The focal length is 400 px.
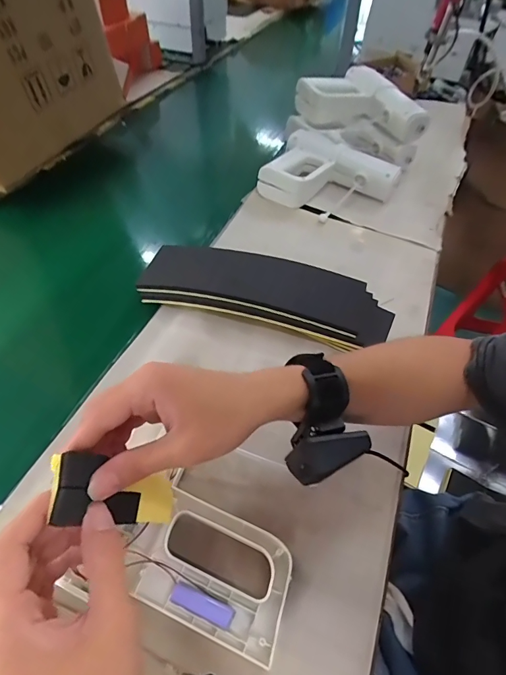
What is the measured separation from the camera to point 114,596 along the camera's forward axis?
22.0 cm

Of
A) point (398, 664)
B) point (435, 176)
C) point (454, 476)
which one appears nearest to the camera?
point (398, 664)

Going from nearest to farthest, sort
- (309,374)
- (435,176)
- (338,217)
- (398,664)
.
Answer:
(309,374) < (398,664) < (338,217) < (435,176)

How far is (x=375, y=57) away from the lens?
1058 millimetres

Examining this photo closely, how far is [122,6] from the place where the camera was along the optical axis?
99.7 cm

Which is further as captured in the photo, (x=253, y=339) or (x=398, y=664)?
(x=253, y=339)

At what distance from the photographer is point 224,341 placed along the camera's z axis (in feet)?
1.667

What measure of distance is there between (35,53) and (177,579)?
2.532ft

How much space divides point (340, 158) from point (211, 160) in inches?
37.63

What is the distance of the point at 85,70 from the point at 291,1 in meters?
1.321

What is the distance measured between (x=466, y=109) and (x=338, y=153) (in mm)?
586

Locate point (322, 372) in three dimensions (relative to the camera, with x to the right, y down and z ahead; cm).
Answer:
(5.4, 2.7, 31.1)

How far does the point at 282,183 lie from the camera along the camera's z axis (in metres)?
0.681

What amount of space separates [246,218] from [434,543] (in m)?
0.523

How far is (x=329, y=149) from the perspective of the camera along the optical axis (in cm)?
75.2

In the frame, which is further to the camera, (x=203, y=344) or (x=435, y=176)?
(x=435, y=176)

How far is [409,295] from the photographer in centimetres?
58.3

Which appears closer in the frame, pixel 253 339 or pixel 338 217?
pixel 253 339

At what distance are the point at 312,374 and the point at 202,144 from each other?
1401 mm

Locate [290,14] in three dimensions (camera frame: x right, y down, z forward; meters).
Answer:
(0.159, -1.358, 1.690)

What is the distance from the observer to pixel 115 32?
101.2 centimetres

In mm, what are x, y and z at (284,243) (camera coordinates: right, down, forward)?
(52, -153, 654)

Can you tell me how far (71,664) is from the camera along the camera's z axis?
19.6cm
